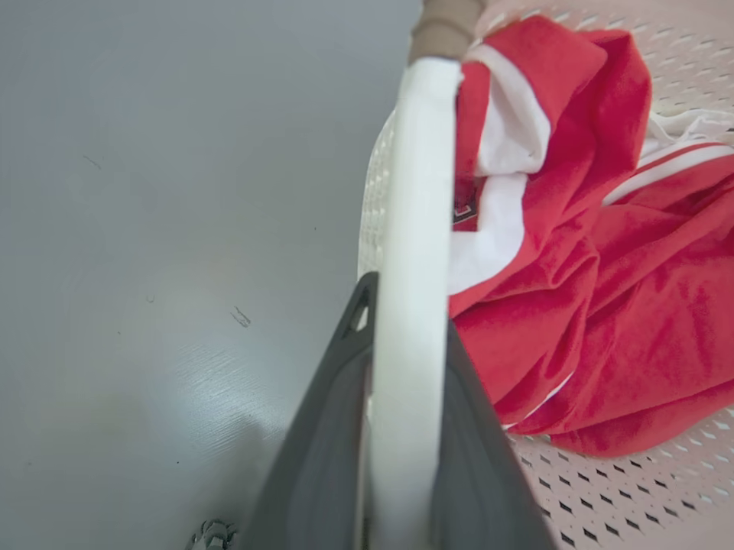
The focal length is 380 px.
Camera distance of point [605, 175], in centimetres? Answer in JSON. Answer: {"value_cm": 14.0}
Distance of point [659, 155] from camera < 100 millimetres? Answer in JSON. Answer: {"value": false}
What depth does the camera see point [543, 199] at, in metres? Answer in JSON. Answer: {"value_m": 0.134}
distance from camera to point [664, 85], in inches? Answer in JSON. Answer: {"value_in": 6.6}
